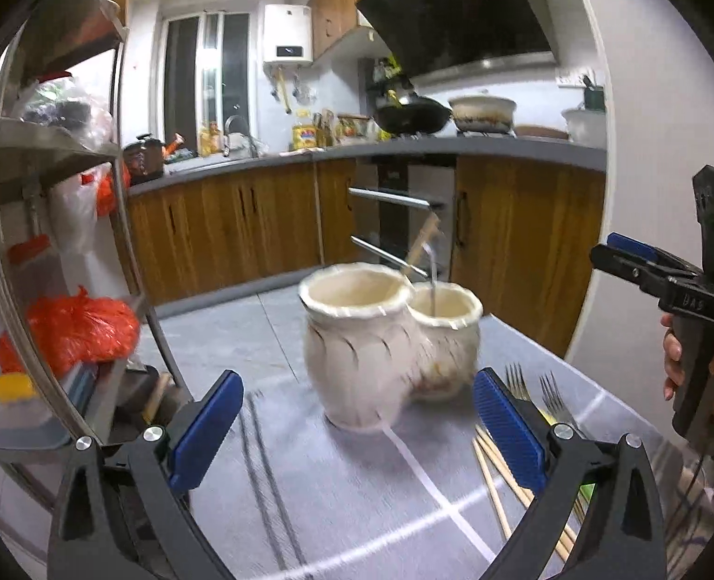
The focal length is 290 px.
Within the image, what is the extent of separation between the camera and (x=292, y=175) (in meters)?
1.481

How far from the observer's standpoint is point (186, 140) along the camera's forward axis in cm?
161.7

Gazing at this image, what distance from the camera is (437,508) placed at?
0.164 metres

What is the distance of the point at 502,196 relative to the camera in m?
0.557

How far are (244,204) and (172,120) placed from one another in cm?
108.9

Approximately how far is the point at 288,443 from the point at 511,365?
0.266 metres

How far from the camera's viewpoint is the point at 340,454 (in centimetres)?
21.8

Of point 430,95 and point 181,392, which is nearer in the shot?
point 181,392

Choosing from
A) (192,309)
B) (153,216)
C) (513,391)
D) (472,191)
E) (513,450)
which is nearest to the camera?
(513,450)

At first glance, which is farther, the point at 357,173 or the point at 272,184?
the point at 272,184

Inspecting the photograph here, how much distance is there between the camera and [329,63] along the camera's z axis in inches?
60.56

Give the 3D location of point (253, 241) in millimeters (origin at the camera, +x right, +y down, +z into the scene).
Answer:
(-581, -275, 1518)

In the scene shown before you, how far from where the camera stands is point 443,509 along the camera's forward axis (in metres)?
0.162

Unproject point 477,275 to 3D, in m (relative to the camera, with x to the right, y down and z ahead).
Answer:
(0.311, -0.039, 0.692)

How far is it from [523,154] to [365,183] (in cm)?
71.8

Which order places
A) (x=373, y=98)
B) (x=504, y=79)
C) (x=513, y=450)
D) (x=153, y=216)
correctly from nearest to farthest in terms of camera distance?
(x=513, y=450) < (x=504, y=79) < (x=153, y=216) < (x=373, y=98)

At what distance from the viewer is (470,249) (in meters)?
0.693

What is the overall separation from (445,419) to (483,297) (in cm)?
51.7

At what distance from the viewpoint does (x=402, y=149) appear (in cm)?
78.6

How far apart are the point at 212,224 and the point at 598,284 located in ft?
5.209

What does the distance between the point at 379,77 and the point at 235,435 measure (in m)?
1.929

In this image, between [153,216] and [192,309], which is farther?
[192,309]

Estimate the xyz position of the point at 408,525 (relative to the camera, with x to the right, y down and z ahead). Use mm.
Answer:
(38, 171, 153)
